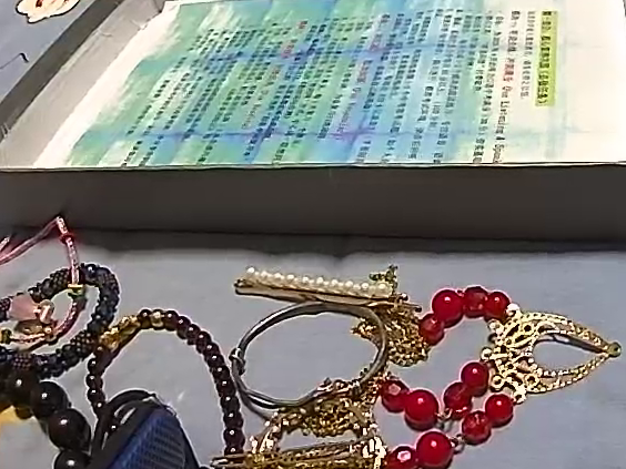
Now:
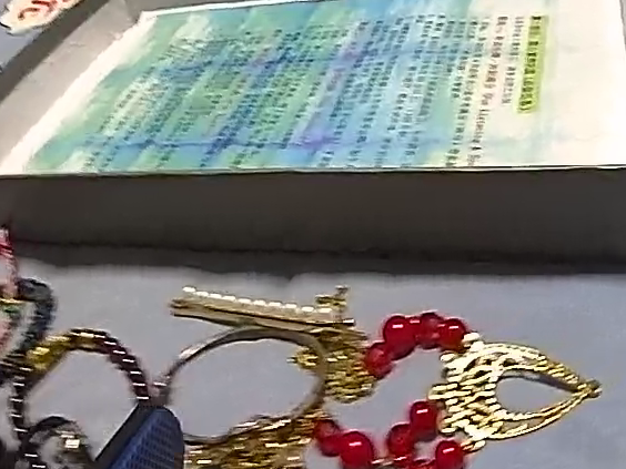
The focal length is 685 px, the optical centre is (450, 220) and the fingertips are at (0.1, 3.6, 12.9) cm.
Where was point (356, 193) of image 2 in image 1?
[395, 185]
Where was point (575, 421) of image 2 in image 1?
[601, 378]
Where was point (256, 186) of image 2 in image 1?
[300, 178]
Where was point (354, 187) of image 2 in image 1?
[393, 180]
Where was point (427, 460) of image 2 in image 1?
[481, 412]
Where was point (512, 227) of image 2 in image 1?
[541, 214]
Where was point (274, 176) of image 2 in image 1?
[316, 170]
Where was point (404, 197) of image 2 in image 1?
[439, 189]
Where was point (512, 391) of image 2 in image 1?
[548, 352]
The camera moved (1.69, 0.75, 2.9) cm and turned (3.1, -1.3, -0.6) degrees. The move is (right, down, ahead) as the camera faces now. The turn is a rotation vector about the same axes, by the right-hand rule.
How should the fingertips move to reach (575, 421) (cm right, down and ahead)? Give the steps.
Same point in image 1: (601, 378)
Lens distortion: small
Corrected for the turn = (601, 378) rotated by (-3.1, 1.3, 0.6) degrees = (618, 420)
Disparity in x = 618 - 575 = 43 px
Pixels from centre = 618 - 450 = 168 px
Depth = (focal length * move right - pixels from centre * move ahead) / disparity = (685 * 1.69 - 168 * 2.9) / 43 = (1157.65 - 487.2) / 43 = 670.45 / 43 = 15.6 cm
Right of the camera ~ 3.0 cm
Down from the camera ~ 4.8 cm
Offset = (right, down, depth) - fingertips = (3.0, 4.8, 15.6) - (0.1, 3.6, 12.9) = (2.9, 1.2, 2.7) cm
Is that point where the fingertips would close? no
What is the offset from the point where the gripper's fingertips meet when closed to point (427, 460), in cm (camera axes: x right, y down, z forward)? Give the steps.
Same point in image 1: (481, 412)
Lens distortion: small
Corrected for the turn = (481, 412) rotated by (-3.1, 1.3, 0.6) degrees = (495, 453)
Disparity in x = 495 - 427 = 68 px
Pixels from centre = 495 - 450 = 45 px
Depth = (focal length * move right - pixels from centre * move ahead) / disparity = (685 * 1.69 - 45 * 2.9) / 68 = (1157.65 - 130.5) / 68 = 1027.15 / 68 = 15.1 cm
Right of the camera ~ -0.5 cm
Down from the camera ~ 5.5 cm
Offset = (right, down, depth) - fingertips = (-0.5, 5.5, 15.1) - (0.1, 3.6, 12.9) = (-0.6, 1.9, 2.2) cm
Is that point where the fingertips would close? no
